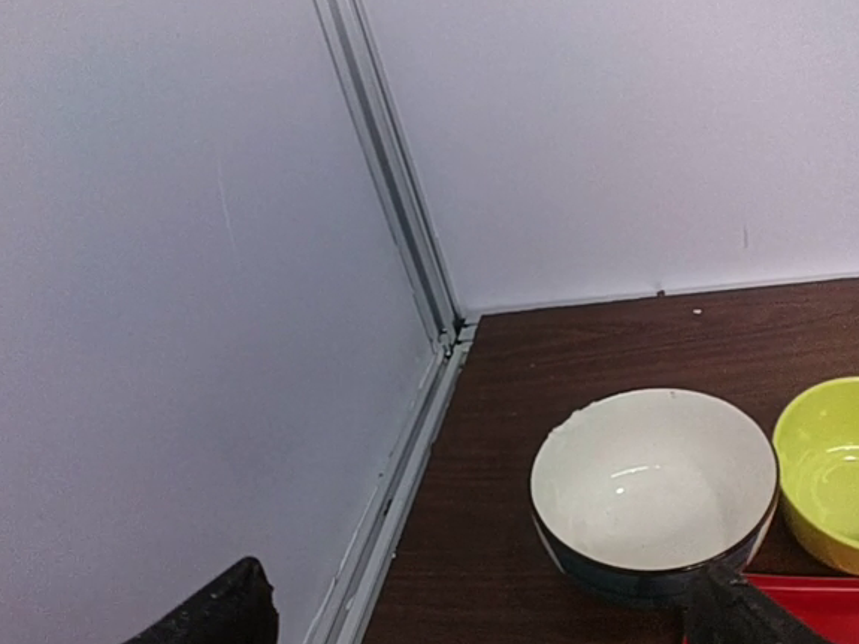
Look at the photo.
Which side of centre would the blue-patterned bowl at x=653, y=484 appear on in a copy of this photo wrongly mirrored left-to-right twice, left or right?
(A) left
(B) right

(B) right

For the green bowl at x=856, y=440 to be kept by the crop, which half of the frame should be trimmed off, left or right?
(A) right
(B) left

(B) left

